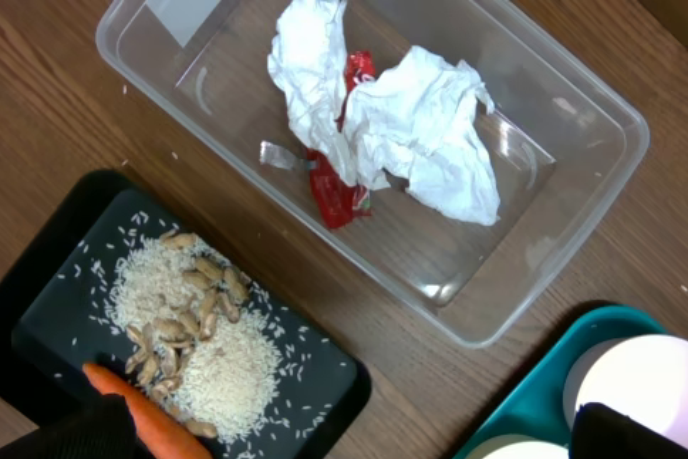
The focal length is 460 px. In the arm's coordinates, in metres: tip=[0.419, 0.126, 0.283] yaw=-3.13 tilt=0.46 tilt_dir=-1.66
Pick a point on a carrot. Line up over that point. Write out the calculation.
Carrot: at (179, 454)
Spot straight below the gripper: (336, 297)
Offset right in the image ≈ -0.120 m
Offset up in the image ≈ -0.121 m
Image right, in the arm's axes = (cos(yaw), sin(yaw)) = (cos(-3.13), sin(-3.13)) = (-1.000, -0.012)
Image up, in the arm's axes = (-sin(yaw), cos(yaw)) = (0.012, -1.000)
Move = offset right × image right + offset up × image up = -0.120 × (-1.000, -0.012) + (-0.121) × (0.012, -1.000) = (0.119, 0.122) m
New position = tip + move = (0.419, 0.126) + (0.119, 0.122) = (0.538, 0.248) m
Distance to move = √(0.119² + 0.122²) = 0.170 m
Already lined up (within 0.02 m)? 0.170 ≥ 0.02, so no
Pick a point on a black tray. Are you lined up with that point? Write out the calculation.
Black tray: at (19, 354)
Spot straight below the gripper: (336, 297)
Offset right in the image ≈ -0.258 m
Offset up in the image ≈ -0.049 m
Image right, in the arm's axes = (cos(yaw), sin(yaw)) = (cos(-3.13), sin(-3.13)) = (-1.000, -0.012)
Image up, in the arm's axes = (-sin(yaw), cos(yaw)) = (0.012, -1.000)
Move = offset right × image right + offset up × image up = -0.258 × (-1.000, -0.012) + (-0.049) × (0.012, -1.000) = (0.257, 0.052) m
New position = tip + move = (0.419, 0.126) + (0.257, 0.052) = (0.676, 0.178) m
Distance to move = √(0.257² + 0.052²) = 0.262 m
Lined up (within 0.02 m)? 0.262 ≥ 0.02, so no
